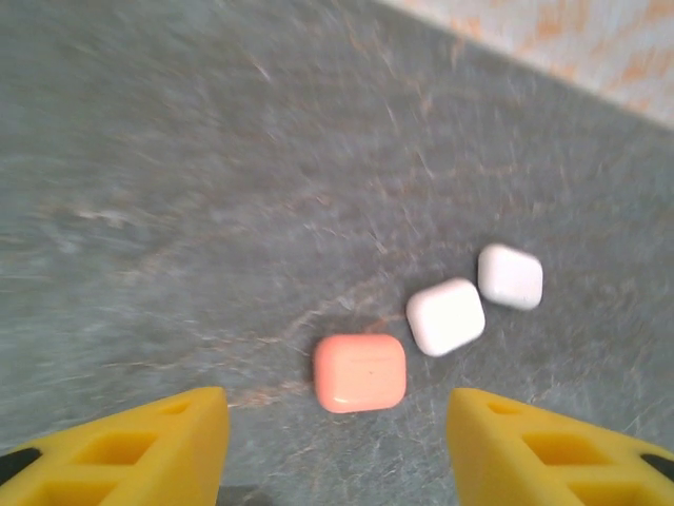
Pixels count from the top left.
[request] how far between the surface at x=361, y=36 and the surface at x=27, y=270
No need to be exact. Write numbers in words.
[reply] twenty-eight centimetres
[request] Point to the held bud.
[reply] not found
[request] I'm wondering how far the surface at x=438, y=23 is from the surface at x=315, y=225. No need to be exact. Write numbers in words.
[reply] twenty-four centimetres
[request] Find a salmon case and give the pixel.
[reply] x=360, y=371
